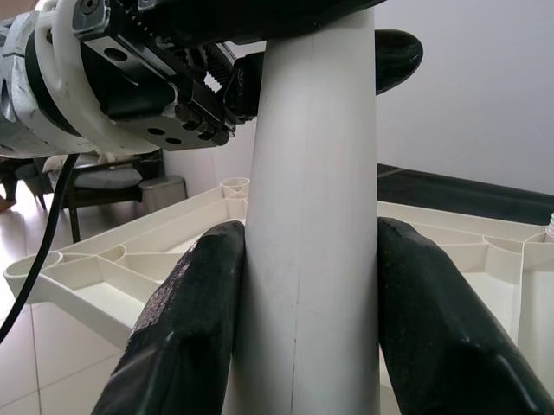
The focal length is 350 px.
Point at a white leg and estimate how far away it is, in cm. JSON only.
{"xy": [306, 359], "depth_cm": 7.1}
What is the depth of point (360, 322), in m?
0.076
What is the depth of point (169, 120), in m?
0.115
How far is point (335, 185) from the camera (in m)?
0.084
